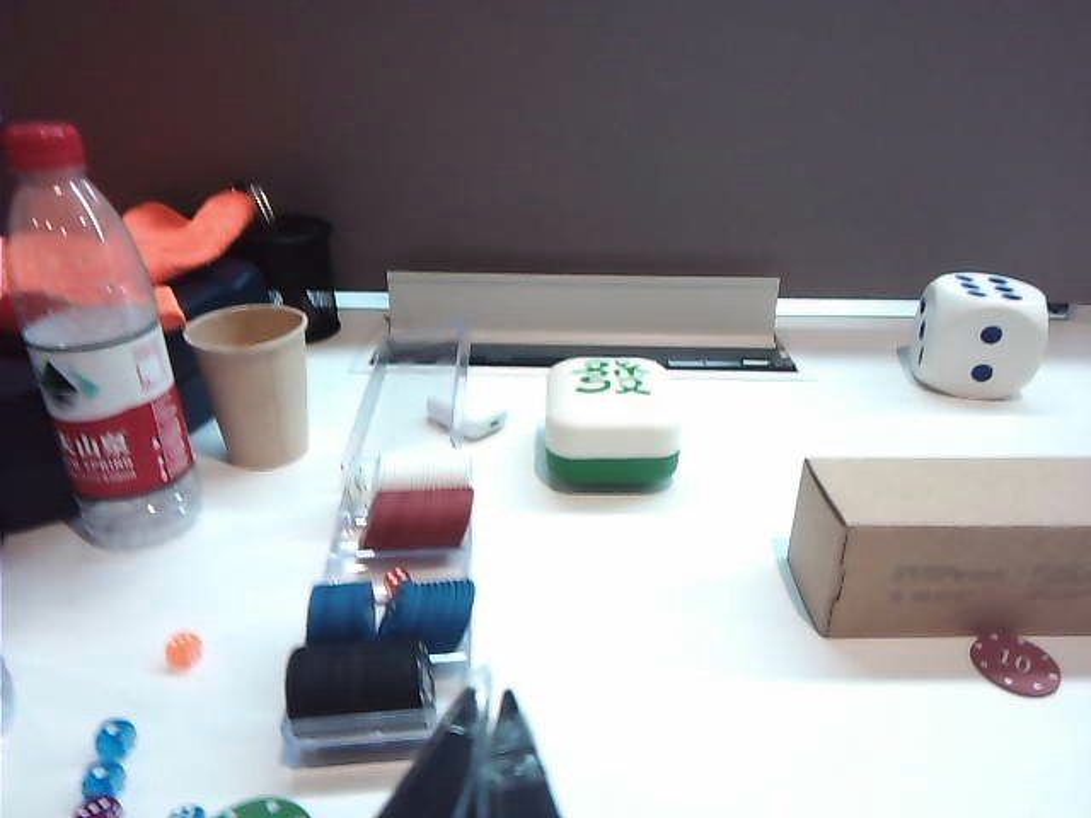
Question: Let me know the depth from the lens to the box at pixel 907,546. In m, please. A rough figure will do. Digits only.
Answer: 0.36

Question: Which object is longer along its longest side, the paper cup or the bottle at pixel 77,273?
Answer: bottle

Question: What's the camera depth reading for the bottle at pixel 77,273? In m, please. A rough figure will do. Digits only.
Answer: 0.37

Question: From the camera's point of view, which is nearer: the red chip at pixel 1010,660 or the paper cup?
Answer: red chip

